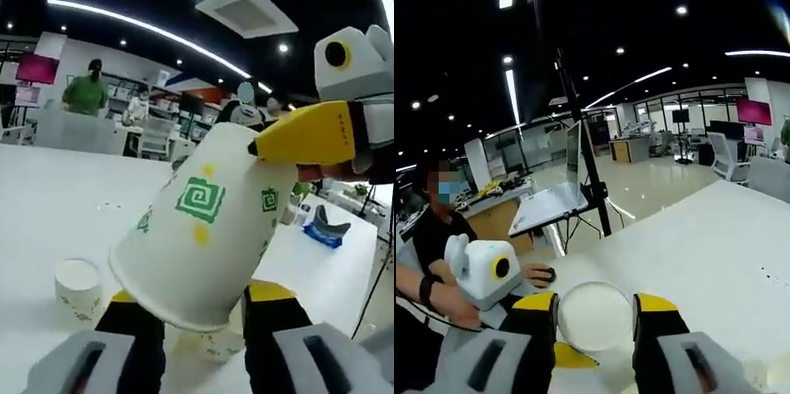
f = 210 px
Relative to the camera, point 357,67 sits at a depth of 10.1 cm.
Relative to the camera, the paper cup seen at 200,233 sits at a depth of 7.3 cm.
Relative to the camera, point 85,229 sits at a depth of 39.7 cm.
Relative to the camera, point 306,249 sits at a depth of 61.2 cm.
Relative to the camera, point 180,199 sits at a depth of 7.8 cm.
